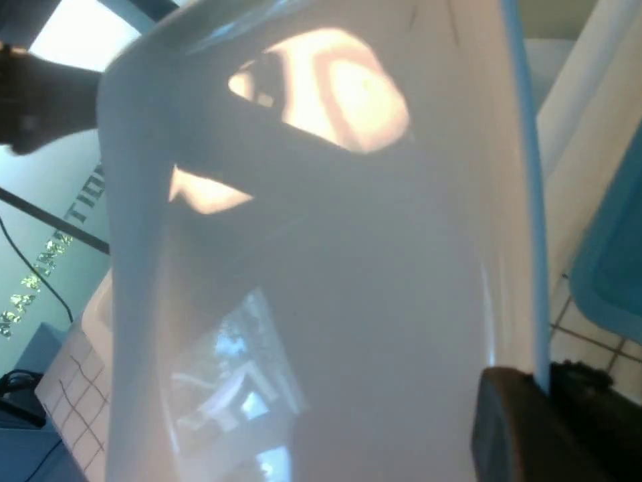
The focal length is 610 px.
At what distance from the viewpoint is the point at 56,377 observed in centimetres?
94.0

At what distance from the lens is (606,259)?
1.302 ft

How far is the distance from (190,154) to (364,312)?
118mm

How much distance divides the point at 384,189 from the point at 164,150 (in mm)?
121

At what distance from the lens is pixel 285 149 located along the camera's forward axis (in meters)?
0.251

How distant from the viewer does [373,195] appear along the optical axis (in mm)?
226

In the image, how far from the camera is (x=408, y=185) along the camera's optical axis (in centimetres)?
21.8

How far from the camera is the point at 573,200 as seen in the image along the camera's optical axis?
1.543 ft

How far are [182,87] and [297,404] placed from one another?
0.155 meters

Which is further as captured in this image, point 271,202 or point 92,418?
point 92,418

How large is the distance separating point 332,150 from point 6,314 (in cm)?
157.9

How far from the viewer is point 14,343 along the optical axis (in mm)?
1597

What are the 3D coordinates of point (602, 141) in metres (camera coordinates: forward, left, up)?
(0.473, -0.216, 0.076)

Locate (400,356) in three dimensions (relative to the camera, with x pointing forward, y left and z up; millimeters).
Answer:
(207, -27, -39)

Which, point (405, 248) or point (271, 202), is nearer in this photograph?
point (405, 248)

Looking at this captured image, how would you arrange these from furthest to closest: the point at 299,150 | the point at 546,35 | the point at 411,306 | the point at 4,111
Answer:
the point at 546,35, the point at 4,111, the point at 299,150, the point at 411,306

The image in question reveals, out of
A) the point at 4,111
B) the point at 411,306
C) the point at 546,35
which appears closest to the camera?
the point at 411,306

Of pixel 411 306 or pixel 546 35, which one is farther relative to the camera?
pixel 546 35

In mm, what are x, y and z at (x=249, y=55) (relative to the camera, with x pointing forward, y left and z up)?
(266, 31, 81)

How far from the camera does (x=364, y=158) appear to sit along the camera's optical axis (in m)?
0.230

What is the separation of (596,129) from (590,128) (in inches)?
0.40

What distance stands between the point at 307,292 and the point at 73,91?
198mm

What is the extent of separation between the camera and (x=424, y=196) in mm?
213
